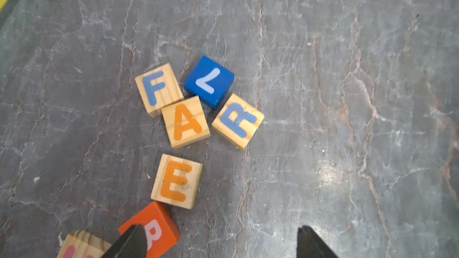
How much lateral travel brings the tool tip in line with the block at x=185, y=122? left: 2.5 cm
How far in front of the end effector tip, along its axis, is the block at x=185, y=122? 8.1 cm
